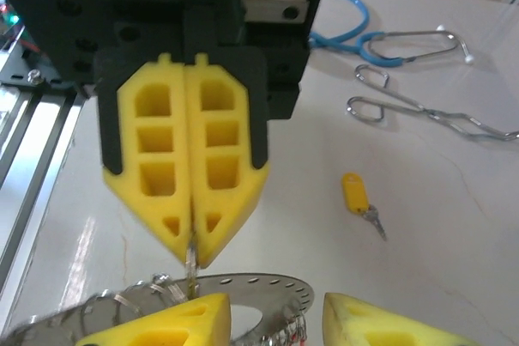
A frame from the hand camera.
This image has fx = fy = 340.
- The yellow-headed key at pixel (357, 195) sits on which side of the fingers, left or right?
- right
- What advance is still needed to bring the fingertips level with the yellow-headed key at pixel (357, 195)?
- about 22.6 centimetres
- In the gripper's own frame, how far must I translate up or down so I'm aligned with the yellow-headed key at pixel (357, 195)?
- 8.2 centimetres down
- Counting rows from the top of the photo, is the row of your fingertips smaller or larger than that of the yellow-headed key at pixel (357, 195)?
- larger
